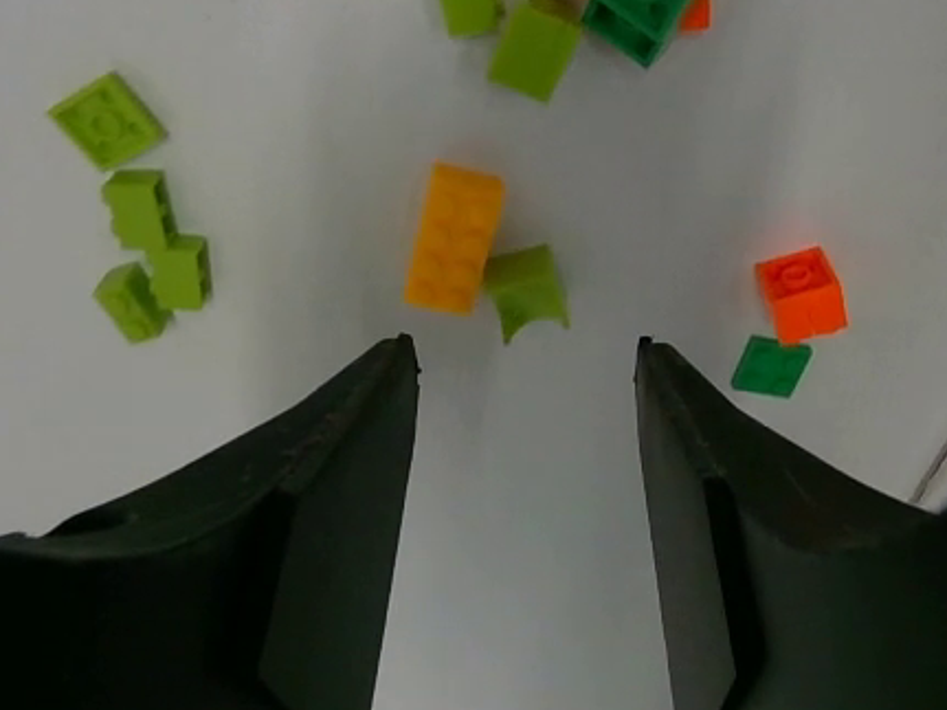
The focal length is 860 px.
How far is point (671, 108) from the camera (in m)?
0.180
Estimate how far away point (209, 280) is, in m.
0.197
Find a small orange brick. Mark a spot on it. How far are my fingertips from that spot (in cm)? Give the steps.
Where the fingertips would meet: pixel (522, 359), depth: about 14.9 cm
Small orange brick: pixel (800, 284), depth: about 19.3 cm
Forward = object depth - fingertip depth = 19.3 - 14.9 = 4.4 cm
Right of the fingertips: about 6.0 cm
Down from the fingertips: about -1.1 cm
Distance = sqrt(forward^2 + right^2 + down^2) = sqrt(4.4^2 + 6.0^2 + (-1.1)^2) = 7.5 cm
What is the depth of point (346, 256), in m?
0.196
